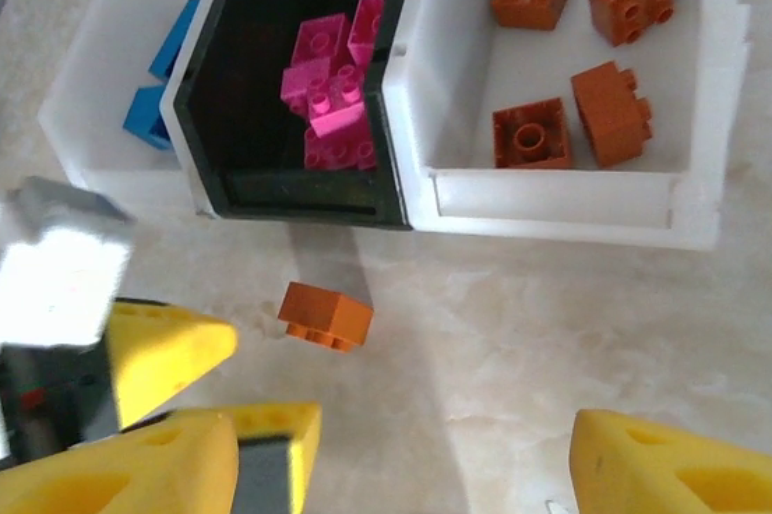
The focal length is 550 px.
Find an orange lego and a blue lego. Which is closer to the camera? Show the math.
Orange lego: pixel (321, 316), depth ≈ 24.8 cm
Blue lego: pixel (159, 67), depth ≈ 37.6 cm
Comparison: 24.8 < 37.6
Closer: orange lego
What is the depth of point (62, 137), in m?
0.34
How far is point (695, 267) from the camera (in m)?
0.22
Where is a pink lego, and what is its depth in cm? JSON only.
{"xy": [359, 37], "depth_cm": 27.7}
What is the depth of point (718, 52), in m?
0.17
